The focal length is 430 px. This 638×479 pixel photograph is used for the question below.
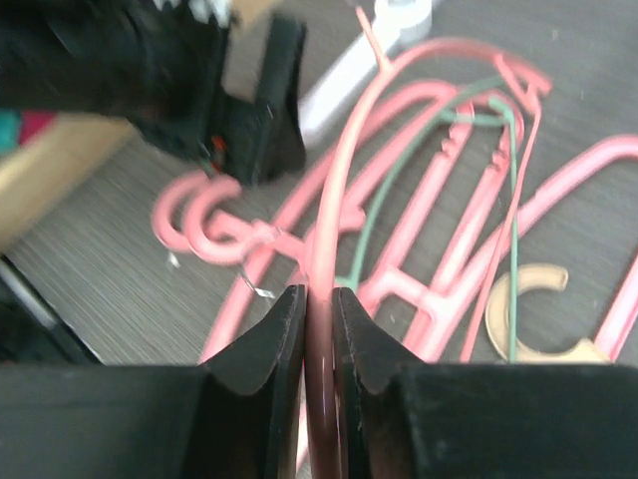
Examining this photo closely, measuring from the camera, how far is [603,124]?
14.15 inches

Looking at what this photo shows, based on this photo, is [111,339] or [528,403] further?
[111,339]

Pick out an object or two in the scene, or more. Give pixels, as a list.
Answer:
- thin pink hanger (335,190)

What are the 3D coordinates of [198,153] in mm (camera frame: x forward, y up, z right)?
(271, 54, -75)

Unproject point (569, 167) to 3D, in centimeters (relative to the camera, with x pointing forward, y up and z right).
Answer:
(34.2, 5.8, 20.2)

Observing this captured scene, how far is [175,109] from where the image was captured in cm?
25.5

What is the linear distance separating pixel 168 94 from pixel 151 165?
0.675 ft

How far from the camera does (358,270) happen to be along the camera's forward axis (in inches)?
12.90

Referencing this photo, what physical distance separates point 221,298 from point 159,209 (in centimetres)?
10.9

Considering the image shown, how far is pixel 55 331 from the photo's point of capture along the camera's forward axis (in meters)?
0.371

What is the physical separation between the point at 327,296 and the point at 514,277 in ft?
0.734

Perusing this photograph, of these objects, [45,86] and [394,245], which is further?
[394,245]

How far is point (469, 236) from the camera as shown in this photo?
1.095 ft

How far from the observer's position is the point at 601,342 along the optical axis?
0.287 metres

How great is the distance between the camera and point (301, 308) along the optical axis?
0.411ft

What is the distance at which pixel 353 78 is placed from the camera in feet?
1.336

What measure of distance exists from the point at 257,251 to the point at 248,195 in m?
0.066

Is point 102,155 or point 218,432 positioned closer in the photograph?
point 218,432
